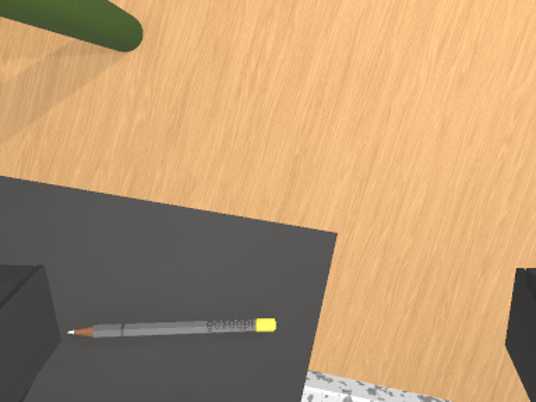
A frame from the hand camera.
tool-frame move to the pencil at (x=177, y=328): 9.7 cm left, 17.8 cm down, 21.5 cm forward
tool-frame move to the surface at (x=95, y=332): 15.2 cm left, 17.6 cm down, 20.6 cm forward
